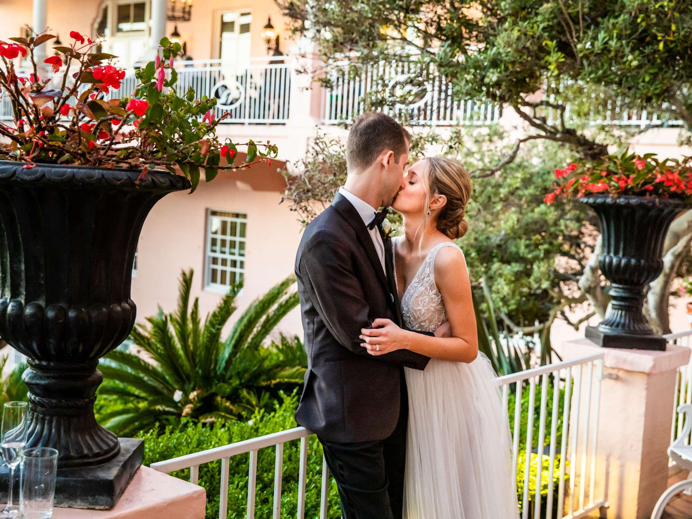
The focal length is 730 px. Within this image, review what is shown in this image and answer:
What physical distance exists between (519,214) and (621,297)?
4.13 m

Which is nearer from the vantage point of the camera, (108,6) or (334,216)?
(334,216)

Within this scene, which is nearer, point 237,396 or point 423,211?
point 423,211

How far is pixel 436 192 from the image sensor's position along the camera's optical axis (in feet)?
8.31

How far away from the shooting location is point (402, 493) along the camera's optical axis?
2.50 metres

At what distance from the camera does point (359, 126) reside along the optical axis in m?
2.30

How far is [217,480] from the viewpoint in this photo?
14.6 ft

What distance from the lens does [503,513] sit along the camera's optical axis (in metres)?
2.62

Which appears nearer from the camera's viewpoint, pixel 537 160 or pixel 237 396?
pixel 237 396

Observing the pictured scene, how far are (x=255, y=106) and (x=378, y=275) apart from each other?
994 centimetres

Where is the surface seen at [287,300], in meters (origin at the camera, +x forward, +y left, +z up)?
(6.82, 0.54, -0.38)

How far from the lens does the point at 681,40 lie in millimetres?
4330

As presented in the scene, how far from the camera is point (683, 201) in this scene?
13.5ft

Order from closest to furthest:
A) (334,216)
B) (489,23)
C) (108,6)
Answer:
(334,216) < (489,23) < (108,6)

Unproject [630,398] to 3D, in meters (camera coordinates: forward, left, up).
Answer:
(4.06, -1.57, -0.77)

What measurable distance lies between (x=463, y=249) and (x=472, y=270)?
0.38 m

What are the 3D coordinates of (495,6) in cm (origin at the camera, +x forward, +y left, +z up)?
(503, -102, 173)

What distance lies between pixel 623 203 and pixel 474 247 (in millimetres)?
4246

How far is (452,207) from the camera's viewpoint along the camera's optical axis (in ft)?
8.40

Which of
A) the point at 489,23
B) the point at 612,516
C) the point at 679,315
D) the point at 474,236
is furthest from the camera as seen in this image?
the point at 679,315

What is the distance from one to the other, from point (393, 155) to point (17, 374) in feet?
12.9

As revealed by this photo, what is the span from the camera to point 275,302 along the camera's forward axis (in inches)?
273

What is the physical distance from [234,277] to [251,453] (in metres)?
11.4
